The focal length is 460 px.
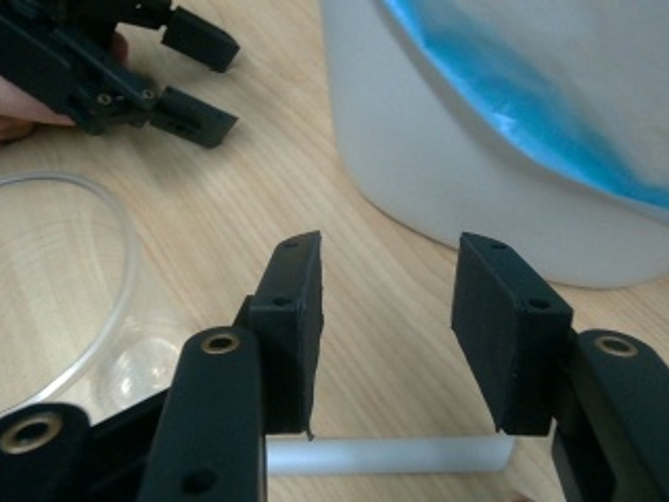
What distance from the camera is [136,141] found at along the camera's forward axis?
26.5 cm

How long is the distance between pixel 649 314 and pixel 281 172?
19.0 centimetres

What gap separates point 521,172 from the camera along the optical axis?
0.476 ft

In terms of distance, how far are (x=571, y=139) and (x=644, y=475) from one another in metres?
0.097

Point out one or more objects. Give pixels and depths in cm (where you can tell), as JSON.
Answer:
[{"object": "white tube", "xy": [394, 454], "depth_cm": 17.3}, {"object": "clear cup", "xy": [7, 304]}]

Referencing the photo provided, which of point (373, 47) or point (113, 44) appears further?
point (113, 44)

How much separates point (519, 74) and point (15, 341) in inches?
9.01

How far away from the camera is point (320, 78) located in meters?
0.284

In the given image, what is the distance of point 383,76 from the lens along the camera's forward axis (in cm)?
15.0

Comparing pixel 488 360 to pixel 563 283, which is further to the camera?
pixel 563 283

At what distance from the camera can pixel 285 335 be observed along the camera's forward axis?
0.243 feet

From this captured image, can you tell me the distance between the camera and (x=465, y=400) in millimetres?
183

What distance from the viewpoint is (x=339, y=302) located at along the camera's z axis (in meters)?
0.208

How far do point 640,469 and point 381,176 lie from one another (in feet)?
0.534

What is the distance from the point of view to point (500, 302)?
8.0 centimetres

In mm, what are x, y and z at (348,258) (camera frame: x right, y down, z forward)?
(7, 3, 219)

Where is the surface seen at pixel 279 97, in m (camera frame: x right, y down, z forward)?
(-0.034, -0.094, 0.278)
